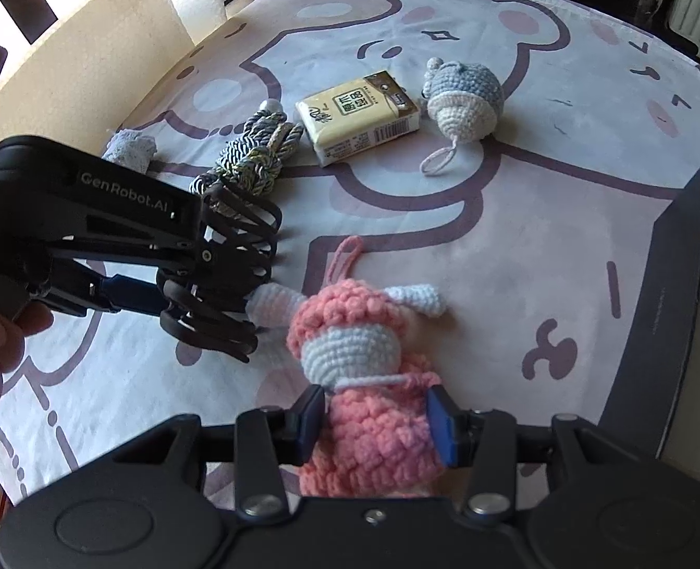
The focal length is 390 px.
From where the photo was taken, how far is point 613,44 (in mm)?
280

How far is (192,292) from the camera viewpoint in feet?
0.57

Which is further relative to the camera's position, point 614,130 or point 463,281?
point 614,130

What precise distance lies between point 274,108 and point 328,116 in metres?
0.04

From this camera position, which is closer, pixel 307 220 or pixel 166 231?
pixel 166 231

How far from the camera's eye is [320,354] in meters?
0.14

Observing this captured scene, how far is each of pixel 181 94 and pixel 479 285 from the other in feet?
1.17

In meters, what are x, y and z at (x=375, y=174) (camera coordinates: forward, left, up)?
(0.250, -0.016, 0.072)

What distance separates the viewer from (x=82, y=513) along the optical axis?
0.04 metres

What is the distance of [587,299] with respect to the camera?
192mm

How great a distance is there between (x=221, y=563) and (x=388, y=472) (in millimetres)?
77

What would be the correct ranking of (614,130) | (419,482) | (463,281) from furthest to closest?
(614,130)
(463,281)
(419,482)

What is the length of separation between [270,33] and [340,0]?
9.6 cm

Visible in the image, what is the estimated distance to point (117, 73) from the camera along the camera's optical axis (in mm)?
337

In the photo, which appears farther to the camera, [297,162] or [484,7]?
[484,7]

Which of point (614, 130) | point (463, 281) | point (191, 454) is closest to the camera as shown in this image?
point (191, 454)

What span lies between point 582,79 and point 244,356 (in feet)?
1.14

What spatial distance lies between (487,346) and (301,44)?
1.112 ft

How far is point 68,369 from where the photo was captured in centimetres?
24.2

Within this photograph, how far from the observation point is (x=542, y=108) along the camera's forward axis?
0.25 metres

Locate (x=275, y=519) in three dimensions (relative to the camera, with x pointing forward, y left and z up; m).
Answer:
(0.053, 0.012, -0.037)

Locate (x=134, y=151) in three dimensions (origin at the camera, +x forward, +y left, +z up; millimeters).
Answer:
(275, 181, 111)

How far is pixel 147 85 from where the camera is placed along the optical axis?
0.39 metres
